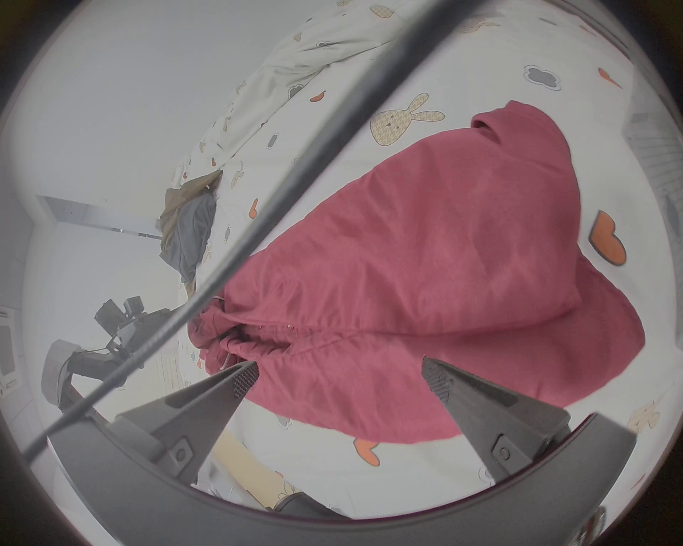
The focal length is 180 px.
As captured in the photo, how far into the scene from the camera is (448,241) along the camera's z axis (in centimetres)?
10.8

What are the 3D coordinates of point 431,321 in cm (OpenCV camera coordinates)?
(6.1, 3.2, 11.6)

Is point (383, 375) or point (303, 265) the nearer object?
point (383, 375)

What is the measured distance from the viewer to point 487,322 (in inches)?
3.63

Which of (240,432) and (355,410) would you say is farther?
(240,432)

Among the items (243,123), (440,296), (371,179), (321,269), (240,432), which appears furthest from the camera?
(243,123)

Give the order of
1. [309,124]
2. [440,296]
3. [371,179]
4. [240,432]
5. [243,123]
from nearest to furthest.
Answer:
1. [440,296]
2. [371,179]
3. [309,124]
4. [240,432]
5. [243,123]

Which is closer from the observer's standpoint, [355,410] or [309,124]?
[355,410]

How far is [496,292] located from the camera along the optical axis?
9.2cm

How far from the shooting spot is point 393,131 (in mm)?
166

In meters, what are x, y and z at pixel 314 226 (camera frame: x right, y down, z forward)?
(-0.025, -0.044, 0.173)

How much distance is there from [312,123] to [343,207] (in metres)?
0.226

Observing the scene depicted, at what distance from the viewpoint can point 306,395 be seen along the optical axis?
16.0 centimetres

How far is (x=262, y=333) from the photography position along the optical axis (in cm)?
23.2

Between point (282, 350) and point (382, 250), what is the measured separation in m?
0.153

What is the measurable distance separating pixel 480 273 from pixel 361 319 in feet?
0.294

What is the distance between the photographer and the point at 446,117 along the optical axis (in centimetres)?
13.2

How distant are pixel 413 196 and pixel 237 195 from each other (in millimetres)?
453

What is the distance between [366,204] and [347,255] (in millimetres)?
44

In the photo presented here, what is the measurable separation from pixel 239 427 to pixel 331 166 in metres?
0.555

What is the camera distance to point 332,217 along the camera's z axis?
163 millimetres

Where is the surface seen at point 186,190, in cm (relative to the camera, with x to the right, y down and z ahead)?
(-54.2, -29.2, 49.6)

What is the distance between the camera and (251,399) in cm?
24.1
